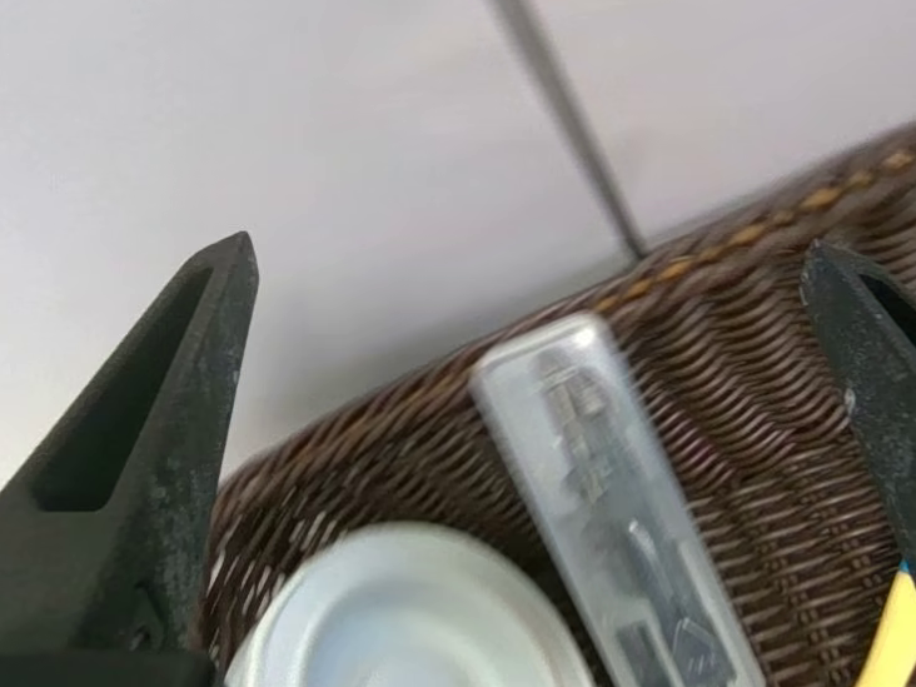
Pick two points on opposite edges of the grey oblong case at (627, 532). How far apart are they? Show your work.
Actual size ≈ 3.8 cm
Endpoints: (556, 566), (686, 505)
Size in the image = √((686 - 556)² + (566 - 505)²) = 144 px
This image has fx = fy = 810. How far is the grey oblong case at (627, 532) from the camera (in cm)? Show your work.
Depth = focal length · actual size / size in the image = 810 · 3.8 / 144 = 21.4 cm
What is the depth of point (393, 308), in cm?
23.6
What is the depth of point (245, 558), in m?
0.25
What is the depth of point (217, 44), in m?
0.15
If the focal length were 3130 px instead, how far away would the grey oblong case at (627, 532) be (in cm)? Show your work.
Depth = focal length · actual size / size in the image = 3130 · 3.8 / 144 = 82.6 cm
